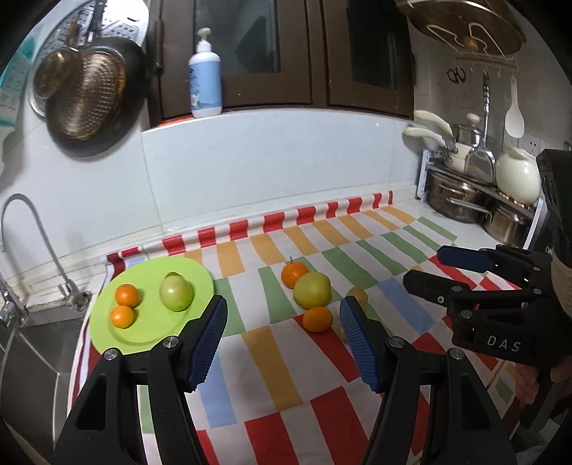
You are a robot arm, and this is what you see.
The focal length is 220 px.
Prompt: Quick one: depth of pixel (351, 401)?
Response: About 16.7 centimeters.

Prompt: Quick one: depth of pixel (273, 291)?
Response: About 31.1 centimeters.

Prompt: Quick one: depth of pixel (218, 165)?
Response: About 37.7 centimeters.

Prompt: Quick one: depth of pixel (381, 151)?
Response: About 49.6 centimeters.

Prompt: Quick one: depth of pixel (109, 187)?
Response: About 30.5 centimeters.

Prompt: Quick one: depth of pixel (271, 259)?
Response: About 37.7 centimeters.

